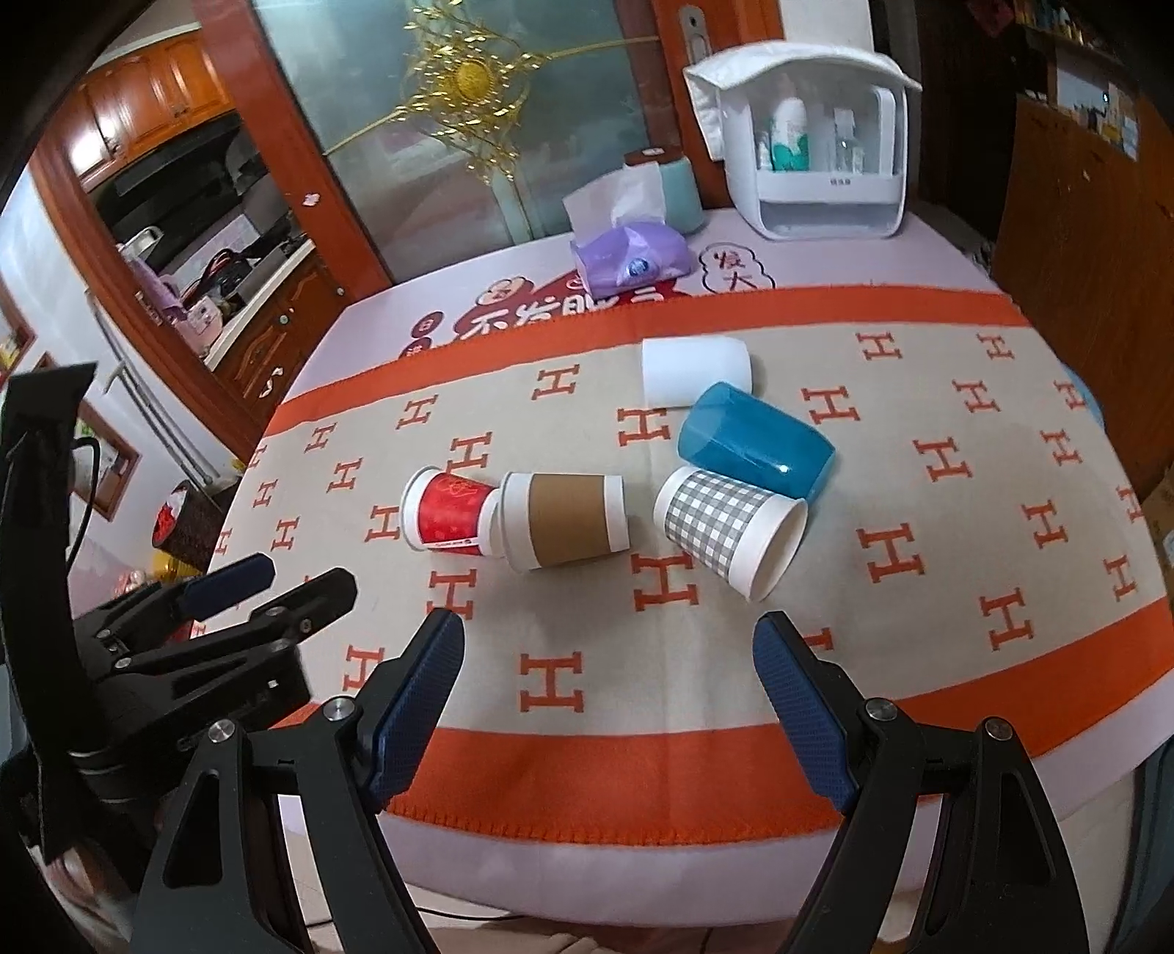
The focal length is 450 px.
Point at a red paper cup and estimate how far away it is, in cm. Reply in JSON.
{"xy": [446, 511], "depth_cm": 33.1}
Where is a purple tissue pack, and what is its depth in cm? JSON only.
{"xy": [637, 253], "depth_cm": 50.2}
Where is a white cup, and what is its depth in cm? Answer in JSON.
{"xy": [682, 369], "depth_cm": 36.9}
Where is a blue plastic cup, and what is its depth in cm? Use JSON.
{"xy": [731, 432], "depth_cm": 31.4}
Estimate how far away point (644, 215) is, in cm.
49.2
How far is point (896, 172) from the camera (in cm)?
41.6
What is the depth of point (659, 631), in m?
0.31
